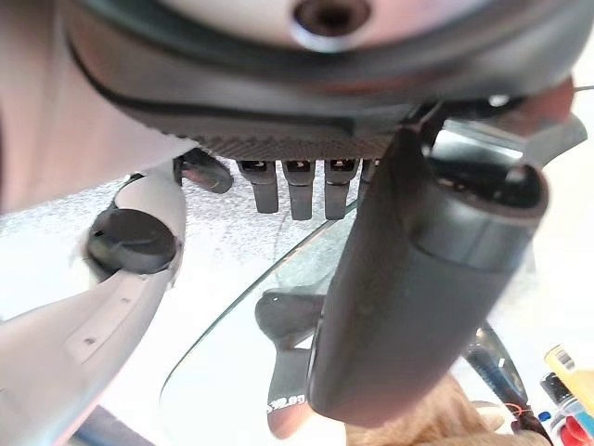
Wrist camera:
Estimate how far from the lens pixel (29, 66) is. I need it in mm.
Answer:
110 millimetres
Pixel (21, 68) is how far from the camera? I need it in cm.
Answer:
10.9 centimetres
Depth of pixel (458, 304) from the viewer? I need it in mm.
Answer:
64 millimetres
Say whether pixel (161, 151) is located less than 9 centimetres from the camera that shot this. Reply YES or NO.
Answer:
NO
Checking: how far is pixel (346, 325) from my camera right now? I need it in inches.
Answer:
3.3 inches
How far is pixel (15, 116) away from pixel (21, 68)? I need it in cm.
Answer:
2.1 centimetres
